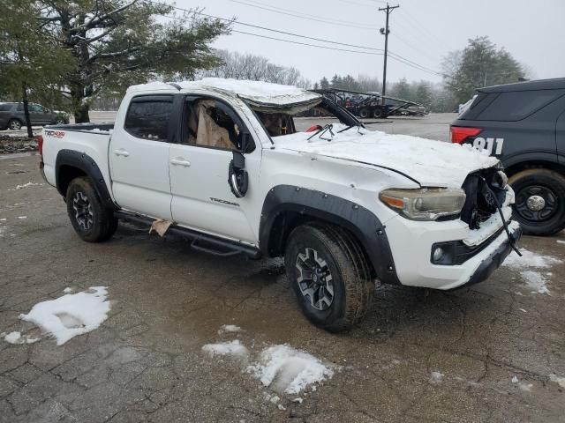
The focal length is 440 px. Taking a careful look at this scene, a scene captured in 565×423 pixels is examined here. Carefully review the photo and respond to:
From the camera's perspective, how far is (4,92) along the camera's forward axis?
13914 mm

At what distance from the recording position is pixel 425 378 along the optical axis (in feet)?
8.93

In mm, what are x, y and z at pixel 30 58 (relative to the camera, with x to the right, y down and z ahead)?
(-7890, -4795, 13867)

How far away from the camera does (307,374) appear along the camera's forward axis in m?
2.75

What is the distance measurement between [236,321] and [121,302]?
1065mm

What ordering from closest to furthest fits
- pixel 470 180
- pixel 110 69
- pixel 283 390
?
pixel 283 390, pixel 470 180, pixel 110 69

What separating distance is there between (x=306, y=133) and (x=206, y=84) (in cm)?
102

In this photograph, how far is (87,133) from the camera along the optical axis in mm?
4941

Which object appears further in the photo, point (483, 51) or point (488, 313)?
point (483, 51)

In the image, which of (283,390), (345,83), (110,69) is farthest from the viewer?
(345,83)

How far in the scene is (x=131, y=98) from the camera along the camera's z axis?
4.62m

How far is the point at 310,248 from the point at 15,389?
2035 millimetres

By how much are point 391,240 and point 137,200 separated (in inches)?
109

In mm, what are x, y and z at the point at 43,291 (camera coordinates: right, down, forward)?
(-2144, 717, 3977)

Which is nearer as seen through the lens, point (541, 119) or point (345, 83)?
point (541, 119)

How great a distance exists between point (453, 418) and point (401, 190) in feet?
4.28

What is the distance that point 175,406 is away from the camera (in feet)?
8.17

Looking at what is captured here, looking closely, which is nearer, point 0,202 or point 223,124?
point 223,124

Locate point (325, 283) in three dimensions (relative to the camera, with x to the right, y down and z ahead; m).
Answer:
(0.31, 0.52, 3.20)

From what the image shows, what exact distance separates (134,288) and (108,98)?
1624cm

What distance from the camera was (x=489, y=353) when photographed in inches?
117

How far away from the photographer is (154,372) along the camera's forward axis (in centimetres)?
280

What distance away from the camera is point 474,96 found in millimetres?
5836
